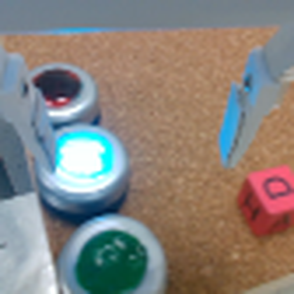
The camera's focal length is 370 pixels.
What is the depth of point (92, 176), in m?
0.252
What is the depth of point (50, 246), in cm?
26.4
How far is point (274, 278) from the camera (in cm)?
26.1
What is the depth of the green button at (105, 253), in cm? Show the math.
Physical size ≈ 6.3 cm
Edges: (61, 253), (162, 253)
Size in the image = 162 - 61 = 101 px
Distance from the camera = focal length × physical size / size in the image = 370 × 6.3 / 101 = 23.1 cm
